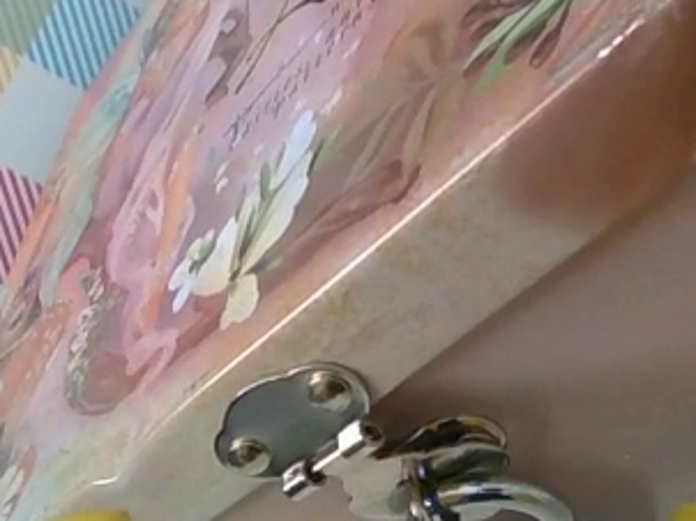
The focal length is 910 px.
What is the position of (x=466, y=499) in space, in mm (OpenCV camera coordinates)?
(14, 28, 109)

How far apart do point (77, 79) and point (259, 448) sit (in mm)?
726

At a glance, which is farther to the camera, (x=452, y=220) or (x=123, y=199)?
(x=123, y=199)

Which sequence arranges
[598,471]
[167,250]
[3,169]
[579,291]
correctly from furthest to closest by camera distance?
[3,169] → [167,250] → [598,471] → [579,291]

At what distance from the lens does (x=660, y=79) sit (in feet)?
0.23

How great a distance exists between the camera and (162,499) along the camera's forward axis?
11.5cm

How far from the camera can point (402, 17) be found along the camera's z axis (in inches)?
4.28

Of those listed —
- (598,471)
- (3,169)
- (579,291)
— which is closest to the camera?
(579,291)

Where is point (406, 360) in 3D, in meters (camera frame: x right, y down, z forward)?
(0.006, 0.010, 0.095)

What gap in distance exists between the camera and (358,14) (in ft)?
0.40

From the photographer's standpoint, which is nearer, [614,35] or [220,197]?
[614,35]

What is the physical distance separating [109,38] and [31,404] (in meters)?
0.68

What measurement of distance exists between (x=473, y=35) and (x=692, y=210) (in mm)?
28

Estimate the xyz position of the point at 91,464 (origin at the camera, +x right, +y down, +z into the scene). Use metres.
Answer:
(-0.033, 0.027, 0.121)

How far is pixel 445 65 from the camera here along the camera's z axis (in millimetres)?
92

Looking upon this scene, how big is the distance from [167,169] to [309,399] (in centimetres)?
8.1

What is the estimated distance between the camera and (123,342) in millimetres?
138

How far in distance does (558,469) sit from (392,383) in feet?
0.10

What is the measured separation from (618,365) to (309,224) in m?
0.04

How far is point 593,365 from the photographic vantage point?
101 mm

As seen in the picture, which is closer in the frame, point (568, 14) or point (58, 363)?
point (568, 14)

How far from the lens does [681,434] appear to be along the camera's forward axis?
0.367ft

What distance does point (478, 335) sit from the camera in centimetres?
9.7
